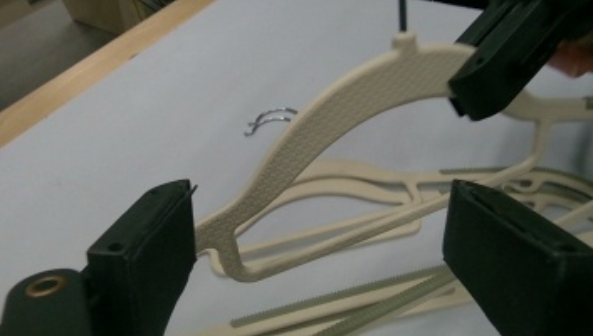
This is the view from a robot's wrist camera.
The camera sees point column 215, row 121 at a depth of 35.7 cm.
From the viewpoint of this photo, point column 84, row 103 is 39.0 cm away.
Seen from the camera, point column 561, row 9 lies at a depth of 12.7 cm.
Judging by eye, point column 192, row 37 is 46.3 cm from the camera.
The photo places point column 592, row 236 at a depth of 25.1 cm.
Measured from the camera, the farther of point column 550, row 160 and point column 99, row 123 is point column 99, row 123.
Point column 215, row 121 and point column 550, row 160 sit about 29.1 cm from each other.
